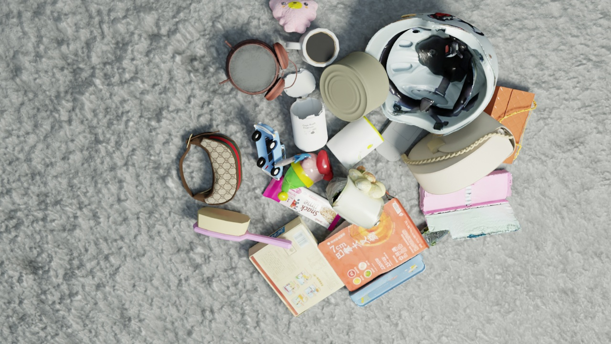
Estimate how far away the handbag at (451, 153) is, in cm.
95.8
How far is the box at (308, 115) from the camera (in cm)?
96.9
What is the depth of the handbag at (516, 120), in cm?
103.8
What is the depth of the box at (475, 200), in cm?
108.4
